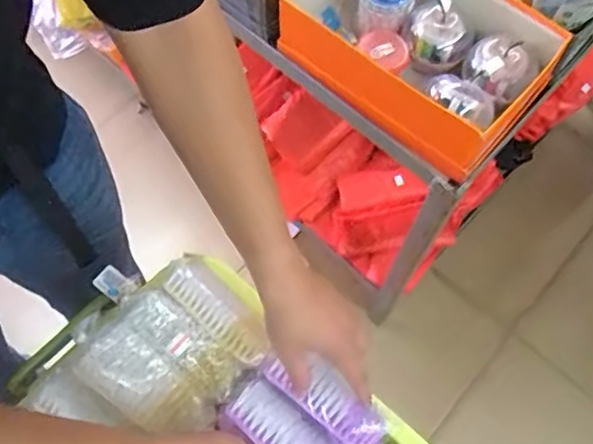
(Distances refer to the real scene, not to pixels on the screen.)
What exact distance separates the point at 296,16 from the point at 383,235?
23.35 inches

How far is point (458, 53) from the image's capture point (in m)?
0.792

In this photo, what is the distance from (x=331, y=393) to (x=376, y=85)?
36.5cm

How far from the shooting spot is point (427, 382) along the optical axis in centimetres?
147.1

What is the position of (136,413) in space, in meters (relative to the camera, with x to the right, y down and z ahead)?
(-0.151, 0.181, 0.559)

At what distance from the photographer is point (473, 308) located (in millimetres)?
1401

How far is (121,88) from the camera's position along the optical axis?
1684mm

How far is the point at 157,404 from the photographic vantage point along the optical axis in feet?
1.826

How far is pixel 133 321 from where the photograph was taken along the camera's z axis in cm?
61.5

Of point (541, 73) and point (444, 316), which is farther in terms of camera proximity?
point (444, 316)

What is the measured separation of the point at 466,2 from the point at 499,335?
2.789 ft

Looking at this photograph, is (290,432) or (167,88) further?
(290,432)

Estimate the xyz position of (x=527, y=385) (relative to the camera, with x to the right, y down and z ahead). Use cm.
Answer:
(58.1, 40.9, 143.9)

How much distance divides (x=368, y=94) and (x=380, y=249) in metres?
0.556

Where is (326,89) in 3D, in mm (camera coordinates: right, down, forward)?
(43, -182, 786)

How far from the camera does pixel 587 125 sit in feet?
5.368

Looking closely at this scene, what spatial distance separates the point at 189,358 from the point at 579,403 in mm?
1156

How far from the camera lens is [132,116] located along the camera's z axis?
1702 mm

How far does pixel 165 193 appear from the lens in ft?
5.800

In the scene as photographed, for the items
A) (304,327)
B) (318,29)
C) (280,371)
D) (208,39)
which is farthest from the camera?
(318,29)

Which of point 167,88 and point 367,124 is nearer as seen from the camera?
point 167,88

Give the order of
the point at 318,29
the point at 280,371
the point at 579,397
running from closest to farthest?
the point at 280,371, the point at 318,29, the point at 579,397

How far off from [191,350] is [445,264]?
1.096 metres
